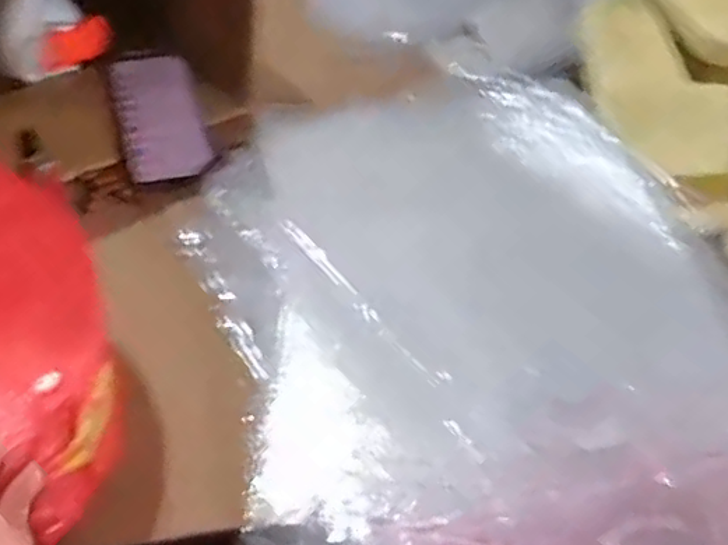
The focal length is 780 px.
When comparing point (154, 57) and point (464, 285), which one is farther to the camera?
point (154, 57)

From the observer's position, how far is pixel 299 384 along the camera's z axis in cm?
54.1

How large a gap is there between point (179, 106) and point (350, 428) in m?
0.377

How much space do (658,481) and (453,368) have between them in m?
0.148

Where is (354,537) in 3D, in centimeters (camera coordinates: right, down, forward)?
(-0.7, 16.3, 48.4)

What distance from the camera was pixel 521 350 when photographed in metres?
0.560

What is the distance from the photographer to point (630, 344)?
1.902 feet

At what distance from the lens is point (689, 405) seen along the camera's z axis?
56.4 centimetres

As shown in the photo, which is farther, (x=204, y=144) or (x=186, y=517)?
(x=204, y=144)

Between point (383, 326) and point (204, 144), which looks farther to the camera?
point (204, 144)

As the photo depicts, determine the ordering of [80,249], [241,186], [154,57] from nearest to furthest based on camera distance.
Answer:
[80,249]
[241,186]
[154,57]

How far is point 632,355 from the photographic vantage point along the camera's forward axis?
575 millimetres

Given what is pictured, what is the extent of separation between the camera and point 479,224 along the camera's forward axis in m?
0.600

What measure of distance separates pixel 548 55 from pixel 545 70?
16mm

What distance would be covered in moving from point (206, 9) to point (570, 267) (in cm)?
41.5

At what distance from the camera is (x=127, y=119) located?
72.3cm

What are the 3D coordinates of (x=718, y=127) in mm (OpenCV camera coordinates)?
(334, -138, 776)

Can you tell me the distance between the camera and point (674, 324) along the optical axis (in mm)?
594

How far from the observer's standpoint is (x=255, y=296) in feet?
1.969

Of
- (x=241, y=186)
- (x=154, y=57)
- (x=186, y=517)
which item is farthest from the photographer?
(x=154, y=57)

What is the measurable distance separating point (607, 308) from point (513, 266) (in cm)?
7.4

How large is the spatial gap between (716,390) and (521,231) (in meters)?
0.173

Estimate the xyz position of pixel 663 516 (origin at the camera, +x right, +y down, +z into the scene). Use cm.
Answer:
(19.0, 15.6, 52.1)
